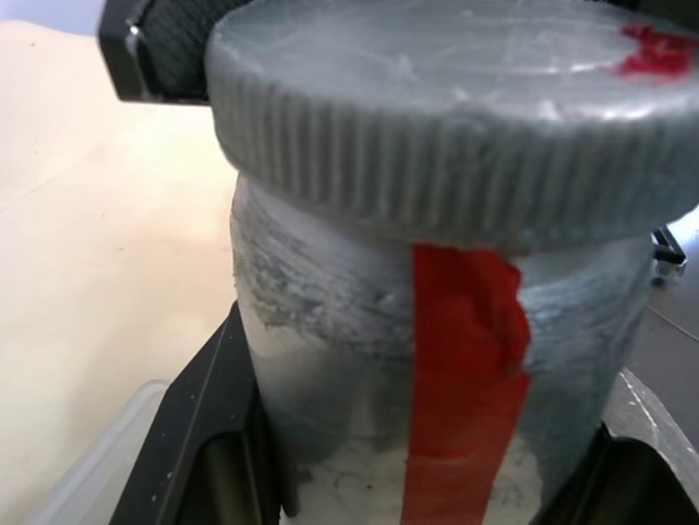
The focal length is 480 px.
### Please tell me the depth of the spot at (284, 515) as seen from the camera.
7.2 cm

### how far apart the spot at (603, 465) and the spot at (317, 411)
3.7 cm

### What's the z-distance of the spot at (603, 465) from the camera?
6.0 cm

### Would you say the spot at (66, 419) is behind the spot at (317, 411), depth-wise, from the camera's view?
yes

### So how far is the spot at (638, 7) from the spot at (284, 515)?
9.0 cm

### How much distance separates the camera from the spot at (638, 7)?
6.8 cm

